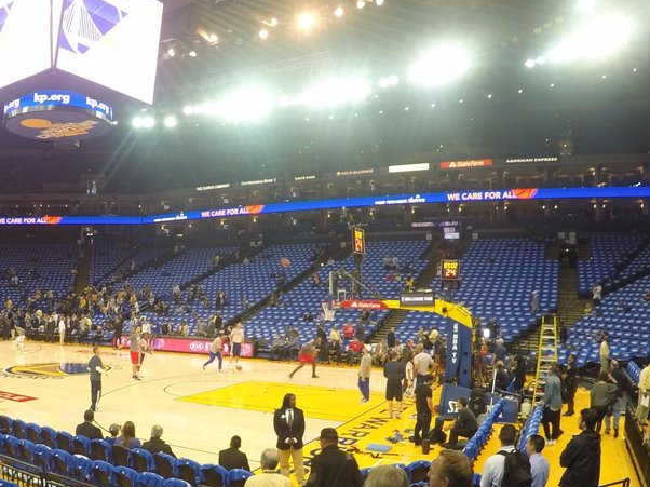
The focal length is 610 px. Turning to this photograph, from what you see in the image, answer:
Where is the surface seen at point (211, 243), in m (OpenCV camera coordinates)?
(-7.90, 0.06, 41.09)

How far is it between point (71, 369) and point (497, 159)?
24728 mm

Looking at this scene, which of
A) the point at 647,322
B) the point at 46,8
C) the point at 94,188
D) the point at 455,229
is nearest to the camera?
the point at 46,8

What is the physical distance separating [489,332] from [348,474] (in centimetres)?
1803

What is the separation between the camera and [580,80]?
33.3 m

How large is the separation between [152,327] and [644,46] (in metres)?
22.7

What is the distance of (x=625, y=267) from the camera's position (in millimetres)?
28739

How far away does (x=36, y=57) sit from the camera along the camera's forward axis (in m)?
12.3

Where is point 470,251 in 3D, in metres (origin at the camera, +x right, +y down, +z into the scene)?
(7.08, 0.59, 32.82)

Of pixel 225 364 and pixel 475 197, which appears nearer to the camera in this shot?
pixel 225 364

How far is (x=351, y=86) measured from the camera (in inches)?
1032

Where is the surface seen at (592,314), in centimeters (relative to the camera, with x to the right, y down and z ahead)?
(960, 281, 2433)

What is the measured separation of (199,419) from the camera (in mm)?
12997

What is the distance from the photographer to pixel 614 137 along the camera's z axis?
109 ft

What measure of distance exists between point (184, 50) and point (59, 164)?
92.6 ft

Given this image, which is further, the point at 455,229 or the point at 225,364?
the point at 455,229

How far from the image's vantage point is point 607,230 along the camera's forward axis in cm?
3266

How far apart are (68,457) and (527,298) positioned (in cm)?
2206

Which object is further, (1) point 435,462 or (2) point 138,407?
(2) point 138,407

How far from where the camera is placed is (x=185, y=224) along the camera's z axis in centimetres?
4222

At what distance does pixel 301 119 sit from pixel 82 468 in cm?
3349

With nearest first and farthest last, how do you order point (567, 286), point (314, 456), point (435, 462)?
point (435, 462), point (314, 456), point (567, 286)

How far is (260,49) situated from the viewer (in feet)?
68.1
